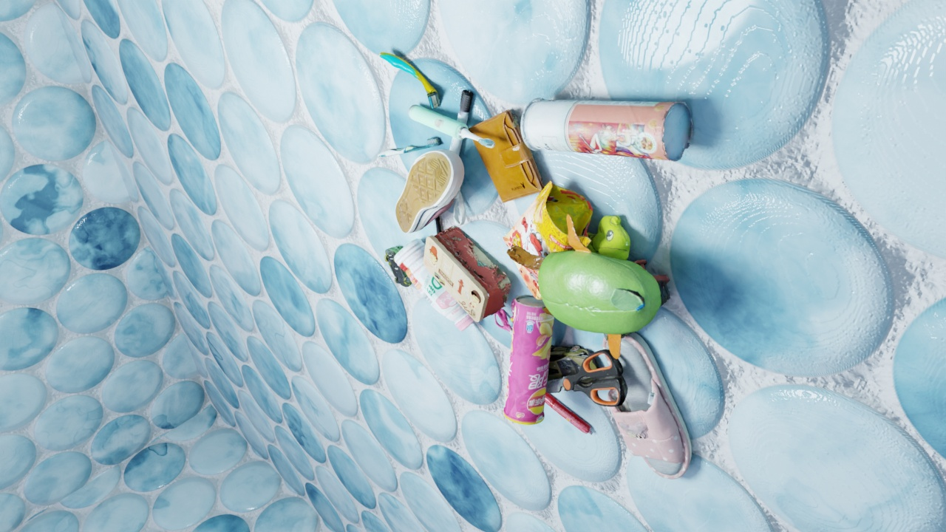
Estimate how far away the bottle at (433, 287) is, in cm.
132.0
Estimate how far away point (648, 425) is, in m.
1.04
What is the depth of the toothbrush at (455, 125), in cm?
106.6
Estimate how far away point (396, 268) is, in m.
1.39
